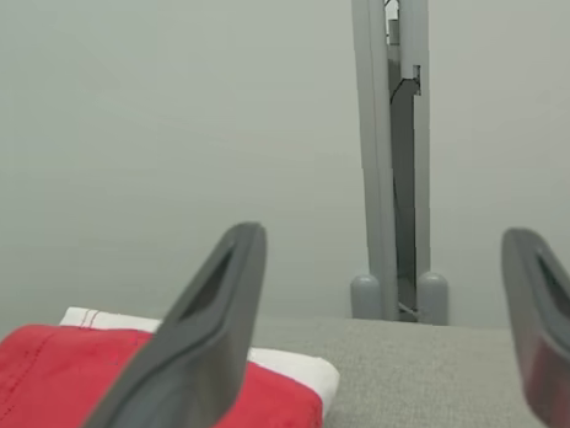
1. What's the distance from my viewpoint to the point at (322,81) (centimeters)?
71.8
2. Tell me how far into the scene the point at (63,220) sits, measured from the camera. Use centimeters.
90.9
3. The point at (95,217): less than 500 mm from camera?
No.
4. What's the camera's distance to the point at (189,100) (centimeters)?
78.1
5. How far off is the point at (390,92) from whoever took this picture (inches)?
28.3
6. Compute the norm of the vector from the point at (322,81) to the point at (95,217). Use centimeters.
38.3
